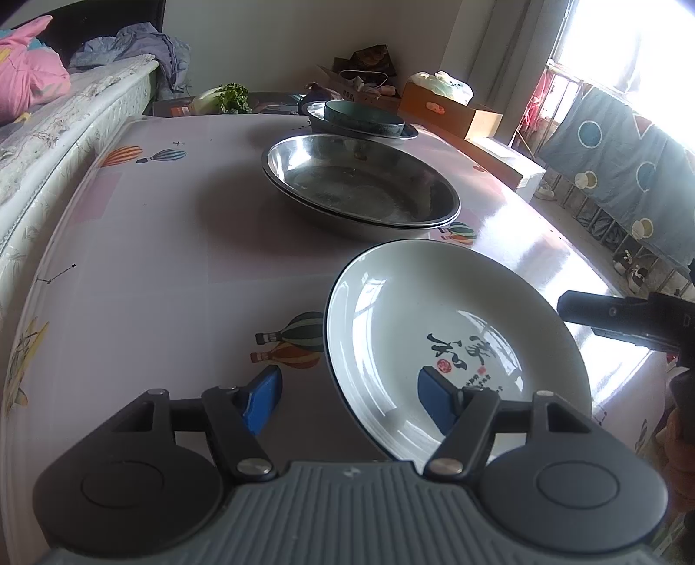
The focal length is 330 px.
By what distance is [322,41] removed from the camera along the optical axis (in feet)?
4.732

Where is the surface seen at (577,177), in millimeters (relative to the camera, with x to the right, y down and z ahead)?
(1708, -890, 1863)

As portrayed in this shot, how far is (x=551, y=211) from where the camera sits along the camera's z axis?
195.8 cm

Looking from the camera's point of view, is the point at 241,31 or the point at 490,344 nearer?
the point at 490,344

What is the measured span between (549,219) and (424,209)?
2008mm

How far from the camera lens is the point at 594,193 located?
1.775 metres

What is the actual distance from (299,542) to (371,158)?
1.222 feet

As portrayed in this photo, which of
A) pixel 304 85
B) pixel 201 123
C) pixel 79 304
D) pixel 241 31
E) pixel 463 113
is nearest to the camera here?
pixel 79 304

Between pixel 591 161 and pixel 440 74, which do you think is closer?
pixel 440 74

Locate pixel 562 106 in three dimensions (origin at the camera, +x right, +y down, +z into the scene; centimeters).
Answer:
(167.2, -149.7, 180.2)

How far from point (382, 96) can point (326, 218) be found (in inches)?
61.03

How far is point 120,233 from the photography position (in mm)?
216

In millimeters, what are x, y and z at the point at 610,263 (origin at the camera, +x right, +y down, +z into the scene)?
(1788, -230, 1681)

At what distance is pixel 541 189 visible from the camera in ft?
6.585

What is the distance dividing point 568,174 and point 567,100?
623mm

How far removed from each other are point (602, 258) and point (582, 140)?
89.3 centimetres

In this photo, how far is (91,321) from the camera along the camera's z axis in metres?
0.158

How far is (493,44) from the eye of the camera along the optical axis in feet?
3.748

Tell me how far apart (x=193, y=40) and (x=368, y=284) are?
187.4 centimetres

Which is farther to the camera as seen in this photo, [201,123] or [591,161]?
[591,161]

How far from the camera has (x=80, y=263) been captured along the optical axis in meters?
0.184

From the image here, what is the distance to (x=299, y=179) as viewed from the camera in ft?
1.008

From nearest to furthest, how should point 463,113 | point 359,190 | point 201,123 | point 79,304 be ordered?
point 79,304, point 359,190, point 201,123, point 463,113
